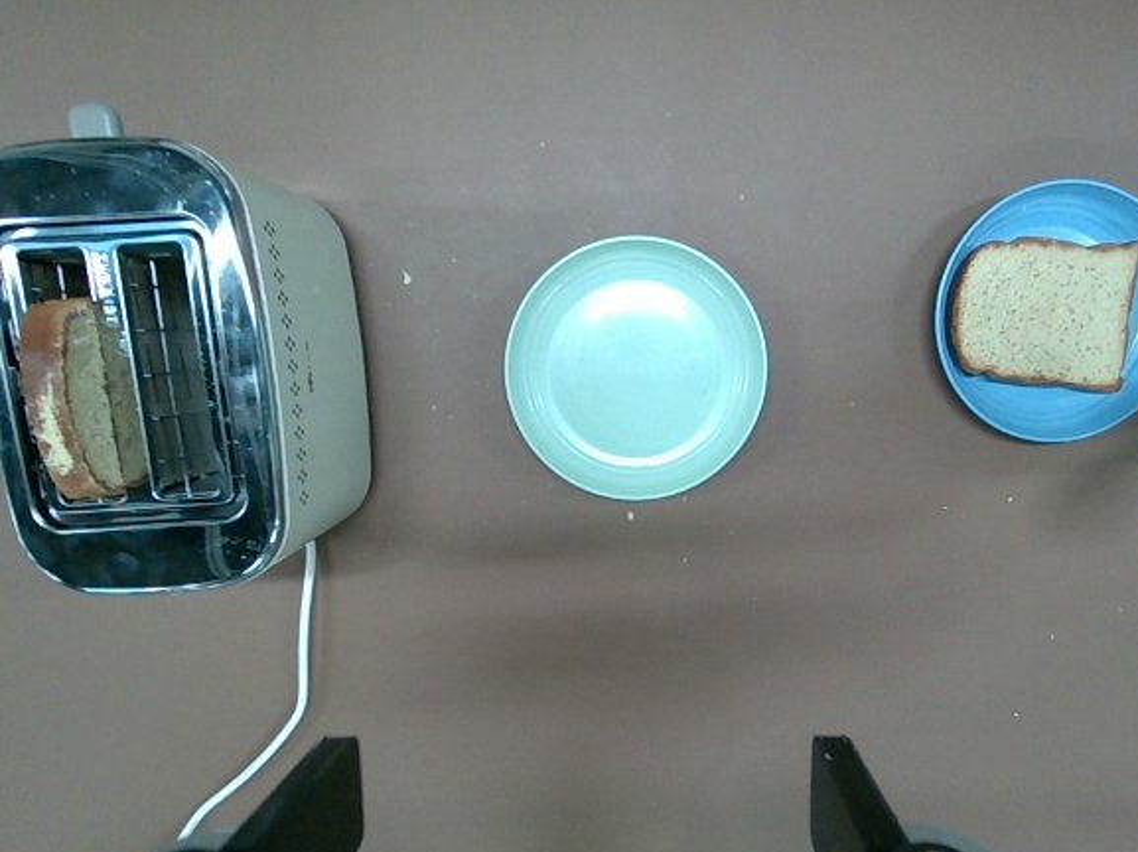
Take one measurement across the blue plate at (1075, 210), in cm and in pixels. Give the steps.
Physical size: about 19.8 cm
Opposite edges: (1062, 180), (1062, 440)
Size in pixels = 440 - 180 = 260 px
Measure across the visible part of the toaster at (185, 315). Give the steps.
Physical size: about 24.2 cm
Opposite edges: (185, 144), (185, 588)
Size in pixels = 588 - 144 = 444 px
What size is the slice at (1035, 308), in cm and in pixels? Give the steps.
Physical size: about 14.0 cm
Opposite edges: (952, 299), (1129, 318)
Size in pixels = sqrt((1129 - 952)^2 + (318 - 299)^2) = 178 px
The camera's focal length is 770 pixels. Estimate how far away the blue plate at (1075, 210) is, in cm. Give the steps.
Depth = focal length * physical size / size in pixels = 770 * 19.8 / 260 = 58.6 cm
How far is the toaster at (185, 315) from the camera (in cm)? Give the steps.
Depth = focal length * physical size / size in pixels = 770 * 24.2 / 444 = 42.0 cm
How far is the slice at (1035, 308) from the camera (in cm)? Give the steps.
Depth = focal length * physical size / size in pixels = 770 * 14.0 / 178 = 60.6 cm
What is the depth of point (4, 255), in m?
0.397
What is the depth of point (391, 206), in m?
0.574
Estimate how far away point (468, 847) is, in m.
0.663
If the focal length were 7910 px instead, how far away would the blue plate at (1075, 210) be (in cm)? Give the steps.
Depth = focal length * physical size / size in pixels = 7910 * 19.8 / 260 = 602.4 cm
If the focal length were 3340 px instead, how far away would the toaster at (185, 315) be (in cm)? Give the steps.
Depth = focal length * physical size / size in pixels = 3340 * 24.2 / 444 = 182.0 cm
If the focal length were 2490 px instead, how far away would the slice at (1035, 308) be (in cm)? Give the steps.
Depth = focal length * physical size / size in pixels = 2490 * 14.0 / 178 = 195.8 cm
